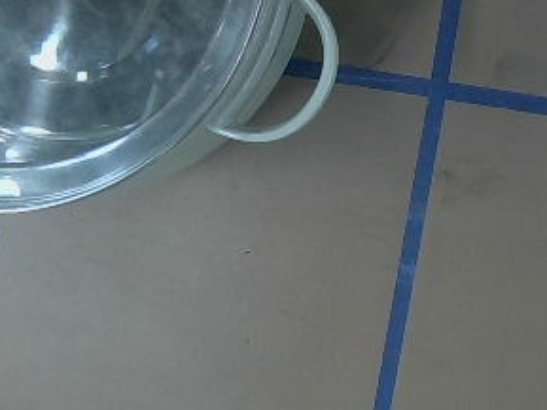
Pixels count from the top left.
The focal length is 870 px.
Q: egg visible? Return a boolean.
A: false
